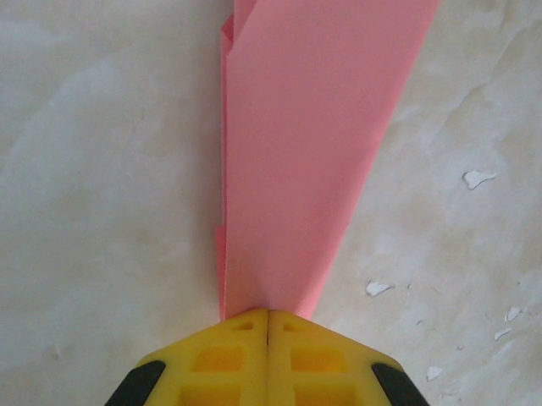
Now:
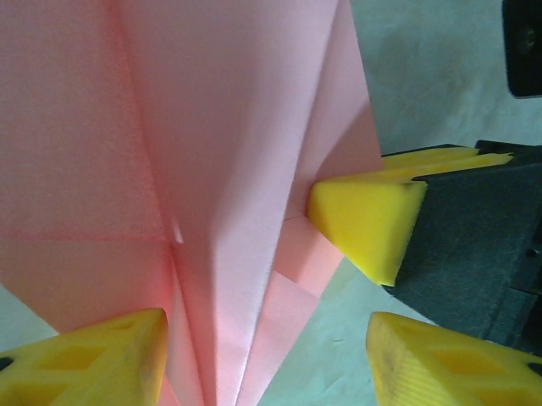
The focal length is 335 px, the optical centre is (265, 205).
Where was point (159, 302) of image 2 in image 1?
moved
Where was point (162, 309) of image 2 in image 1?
moved
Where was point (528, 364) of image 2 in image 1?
on the gripper
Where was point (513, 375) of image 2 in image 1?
on the gripper
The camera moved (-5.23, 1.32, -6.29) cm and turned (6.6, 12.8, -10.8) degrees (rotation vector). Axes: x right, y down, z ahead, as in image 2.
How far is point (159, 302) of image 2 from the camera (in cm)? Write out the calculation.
Match in image 1: it moved, so can't triangulate
Depth ≈ 10.1 cm
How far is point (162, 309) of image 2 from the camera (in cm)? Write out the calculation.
Match in image 1: it moved, so can't triangulate
Depth ≈ 8.9 cm
